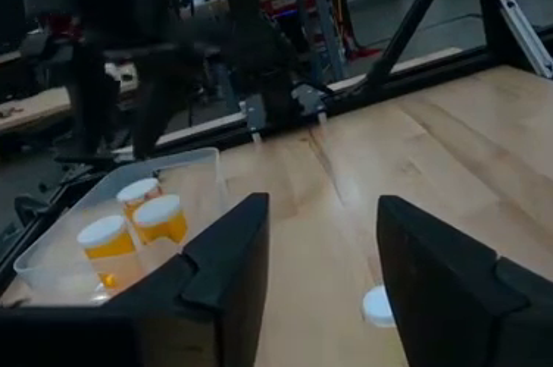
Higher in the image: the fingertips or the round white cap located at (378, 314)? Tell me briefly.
In the image, the fingertips appear higher than the round white cap located at (378, 314).

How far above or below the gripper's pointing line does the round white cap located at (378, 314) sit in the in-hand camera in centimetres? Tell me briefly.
17.9 centimeters down.

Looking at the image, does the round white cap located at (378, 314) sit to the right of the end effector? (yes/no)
Yes.

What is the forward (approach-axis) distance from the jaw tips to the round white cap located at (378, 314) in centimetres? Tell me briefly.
Estimated 17.9 centimeters.

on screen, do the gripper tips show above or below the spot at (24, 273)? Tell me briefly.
In the photo, the gripper tips are above the spot at (24, 273).

